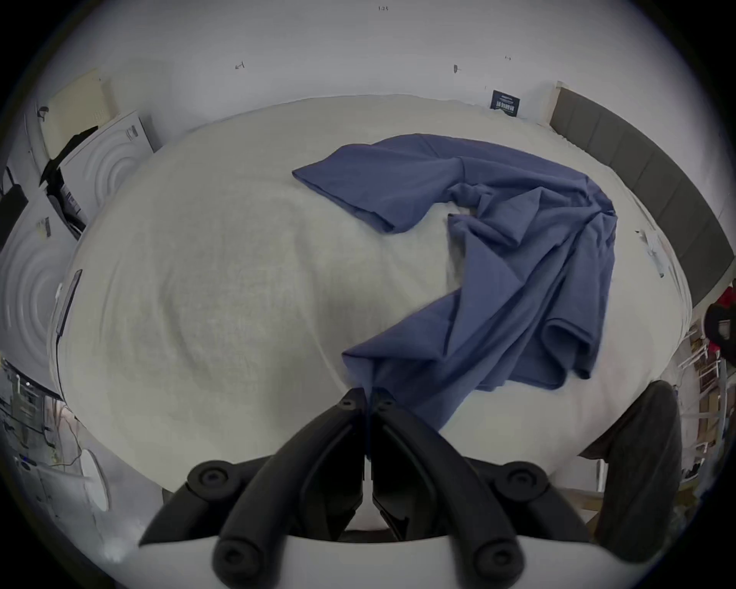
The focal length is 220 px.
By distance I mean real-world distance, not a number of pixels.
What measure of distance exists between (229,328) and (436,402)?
164 mm

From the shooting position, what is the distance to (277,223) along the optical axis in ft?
0.678

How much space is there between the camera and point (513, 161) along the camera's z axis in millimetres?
282

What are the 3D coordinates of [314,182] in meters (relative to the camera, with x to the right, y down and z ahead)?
(-0.065, -0.136, 0.236)

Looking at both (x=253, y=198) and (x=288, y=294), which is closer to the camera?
(x=288, y=294)

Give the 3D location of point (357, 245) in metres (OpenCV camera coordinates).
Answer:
(-0.010, -0.044, 0.191)

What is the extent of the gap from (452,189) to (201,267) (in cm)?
29.3

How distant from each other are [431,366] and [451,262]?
0.095 metres

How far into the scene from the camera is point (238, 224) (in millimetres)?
209

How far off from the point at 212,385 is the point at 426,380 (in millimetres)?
160

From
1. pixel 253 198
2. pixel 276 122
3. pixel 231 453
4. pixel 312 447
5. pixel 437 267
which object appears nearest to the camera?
pixel 312 447

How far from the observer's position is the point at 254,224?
0.208m

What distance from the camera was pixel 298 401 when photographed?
131 millimetres

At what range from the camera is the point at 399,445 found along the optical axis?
0.065 m

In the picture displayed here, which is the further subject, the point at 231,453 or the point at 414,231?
the point at 414,231

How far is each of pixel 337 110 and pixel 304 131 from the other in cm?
18.9

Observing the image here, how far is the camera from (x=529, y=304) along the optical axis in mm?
157

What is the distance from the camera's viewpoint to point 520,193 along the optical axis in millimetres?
235

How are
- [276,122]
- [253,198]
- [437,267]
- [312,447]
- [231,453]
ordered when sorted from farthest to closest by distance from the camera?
[276,122] → [253,198] → [437,267] → [231,453] → [312,447]

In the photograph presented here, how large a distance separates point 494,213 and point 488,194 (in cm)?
4.6

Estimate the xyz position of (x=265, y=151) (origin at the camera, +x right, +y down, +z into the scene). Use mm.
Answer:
(-180, -253, 301)

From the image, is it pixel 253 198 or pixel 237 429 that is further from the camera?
pixel 253 198

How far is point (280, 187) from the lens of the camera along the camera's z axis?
239 mm
